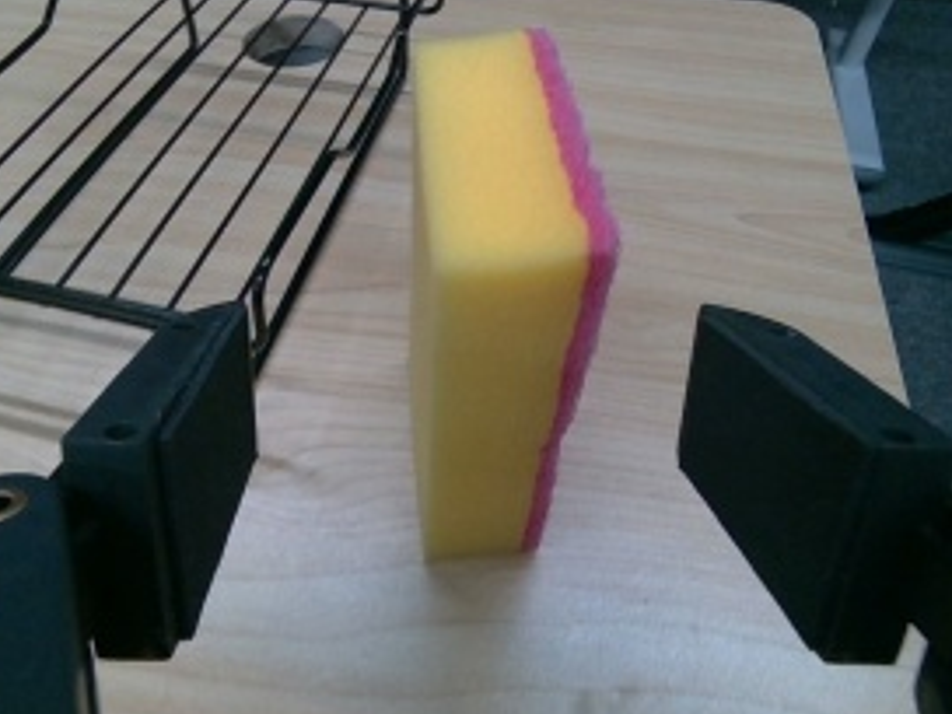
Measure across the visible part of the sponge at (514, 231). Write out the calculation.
Actual span: about 12.6 cm
Endpoints: (510, 555), (517, 34)
Span in pixels = sqrt((517 - 510)^2 + (555 - 34)^2) = 521 px
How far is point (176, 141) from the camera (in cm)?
32.2
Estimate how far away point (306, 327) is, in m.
0.252
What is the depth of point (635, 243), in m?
0.276
